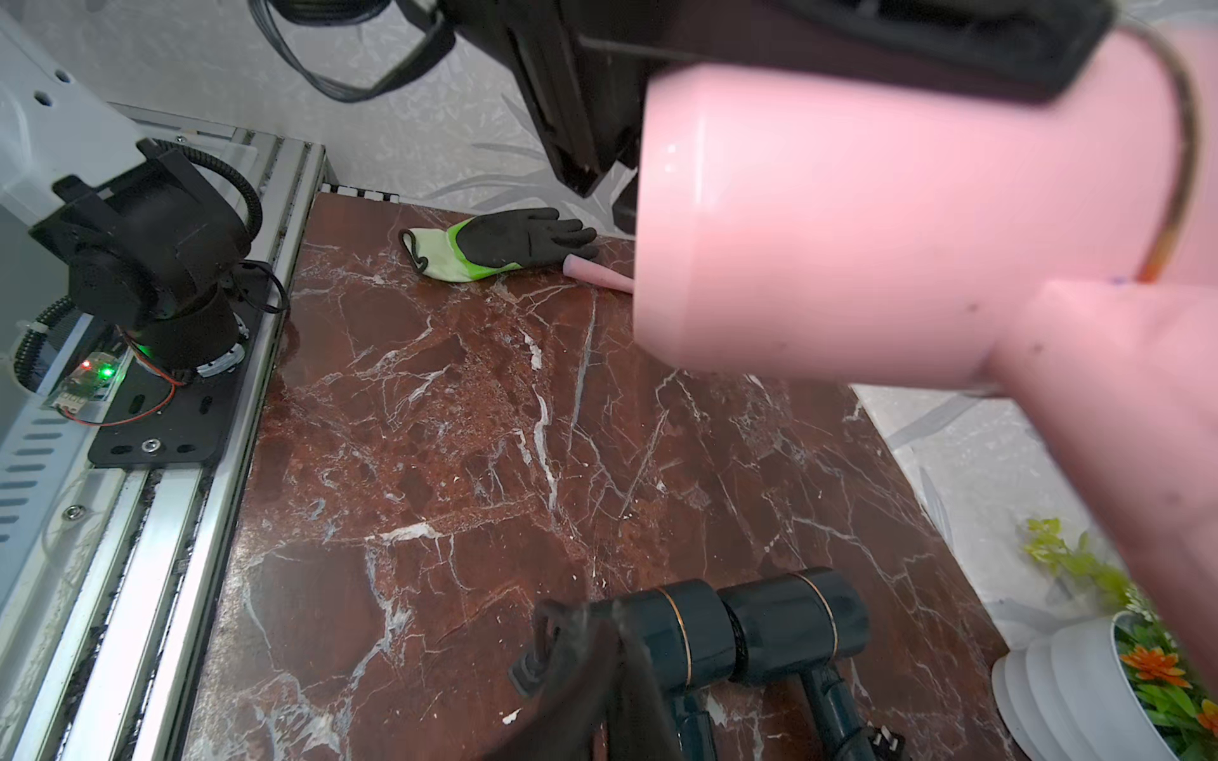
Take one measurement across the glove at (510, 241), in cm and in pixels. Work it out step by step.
Physical size ≈ 23.5 cm
Endpoints: (411, 260), (587, 227)
Size in pixels = sqrt((587 - 411)^2 + (260 - 227)^2) = 179 px
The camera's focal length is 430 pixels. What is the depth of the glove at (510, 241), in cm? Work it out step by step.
Depth = focal length * physical size / size in pixels = 430 * 23.5 / 179 = 56.5 cm
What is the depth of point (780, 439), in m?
0.518
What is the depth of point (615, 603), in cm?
30.4
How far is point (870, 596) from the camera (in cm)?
43.4
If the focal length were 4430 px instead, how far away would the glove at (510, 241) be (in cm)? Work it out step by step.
Depth = focal length * physical size / size in pixels = 4430 * 23.5 / 179 = 581.6 cm
